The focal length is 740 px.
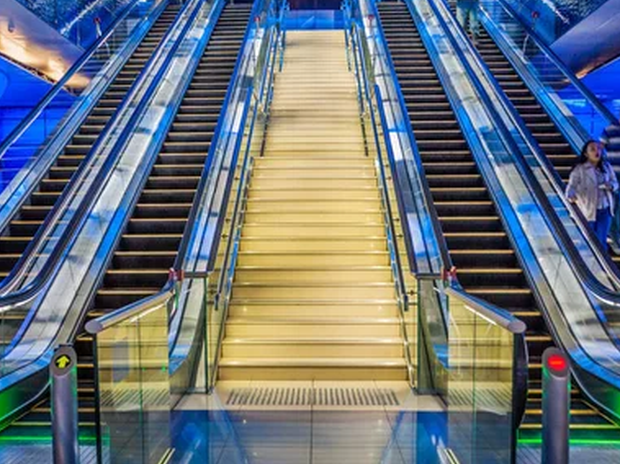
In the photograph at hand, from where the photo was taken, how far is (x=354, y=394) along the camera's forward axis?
19.4 feet

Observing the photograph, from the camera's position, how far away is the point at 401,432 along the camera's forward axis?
495cm

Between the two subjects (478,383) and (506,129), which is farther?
(506,129)

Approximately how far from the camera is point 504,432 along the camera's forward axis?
3.25 meters

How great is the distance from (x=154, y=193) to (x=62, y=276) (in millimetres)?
2352

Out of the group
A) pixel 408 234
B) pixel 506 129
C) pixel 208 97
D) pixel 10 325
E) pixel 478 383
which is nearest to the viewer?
pixel 478 383

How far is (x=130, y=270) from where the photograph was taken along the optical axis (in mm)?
7432

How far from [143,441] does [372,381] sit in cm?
298

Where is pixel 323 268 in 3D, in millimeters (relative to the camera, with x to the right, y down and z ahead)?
(137, 389, 7821)

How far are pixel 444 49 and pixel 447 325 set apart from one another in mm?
8448

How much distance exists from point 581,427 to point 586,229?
2.30 metres

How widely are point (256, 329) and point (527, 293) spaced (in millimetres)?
2511

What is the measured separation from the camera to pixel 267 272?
7.83 metres

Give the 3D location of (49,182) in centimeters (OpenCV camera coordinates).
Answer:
(-321, -61, 910)

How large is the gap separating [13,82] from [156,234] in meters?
9.54

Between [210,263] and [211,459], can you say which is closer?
[211,459]

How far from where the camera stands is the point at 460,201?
870 cm

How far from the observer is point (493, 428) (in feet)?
11.3

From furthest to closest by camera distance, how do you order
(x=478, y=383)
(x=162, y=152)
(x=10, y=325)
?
(x=162, y=152), (x=10, y=325), (x=478, y=383)

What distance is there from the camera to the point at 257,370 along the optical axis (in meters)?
6.41

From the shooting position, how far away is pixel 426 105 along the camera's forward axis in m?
11.5

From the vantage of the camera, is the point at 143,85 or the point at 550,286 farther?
the point at 143,85

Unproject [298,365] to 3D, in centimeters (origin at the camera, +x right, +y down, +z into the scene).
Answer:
(-10, 116, 643)
